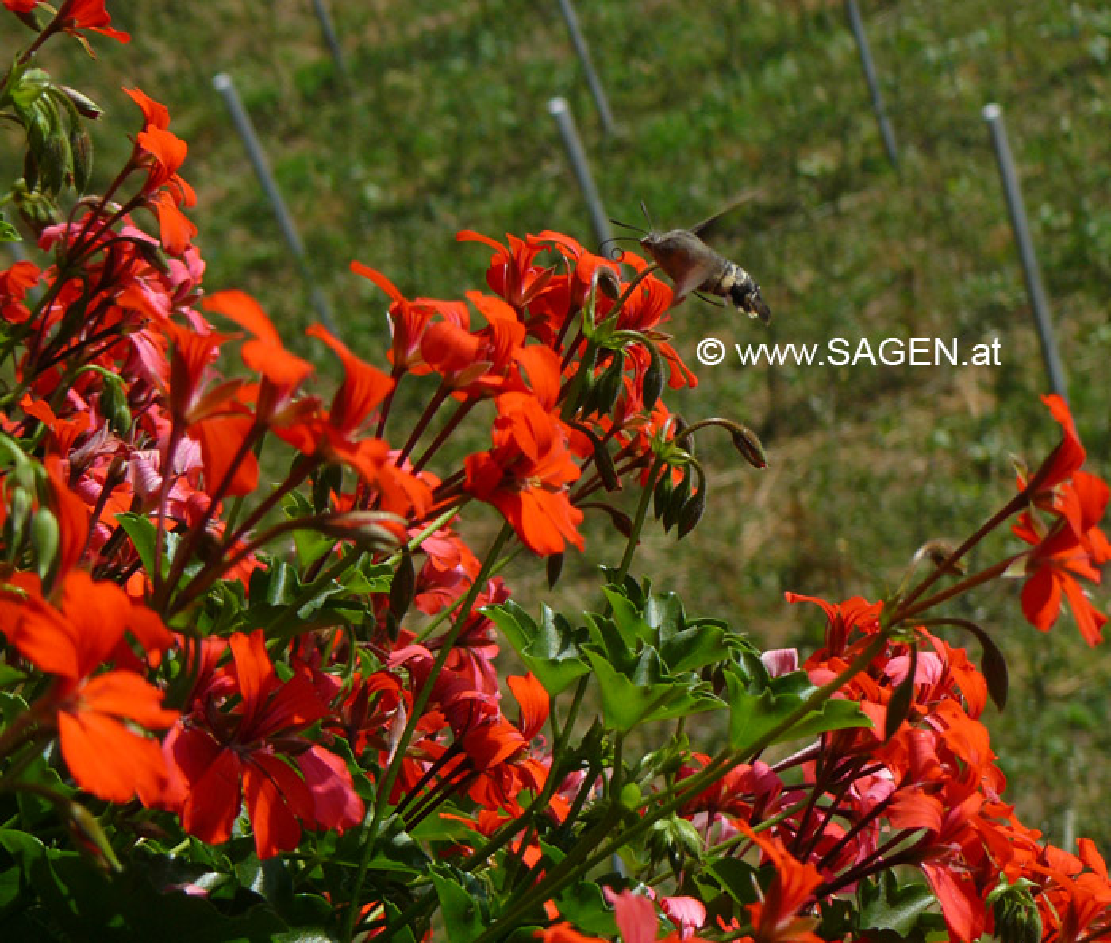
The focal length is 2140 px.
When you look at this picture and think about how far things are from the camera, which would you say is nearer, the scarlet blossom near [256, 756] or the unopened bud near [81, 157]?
scarlet blossom
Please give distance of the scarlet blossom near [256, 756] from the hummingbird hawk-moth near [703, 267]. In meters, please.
0.202
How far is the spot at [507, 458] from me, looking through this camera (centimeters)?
48.3
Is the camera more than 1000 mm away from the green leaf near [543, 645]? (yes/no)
No
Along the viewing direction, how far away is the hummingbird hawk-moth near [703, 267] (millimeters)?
592
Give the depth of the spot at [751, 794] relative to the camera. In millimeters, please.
568
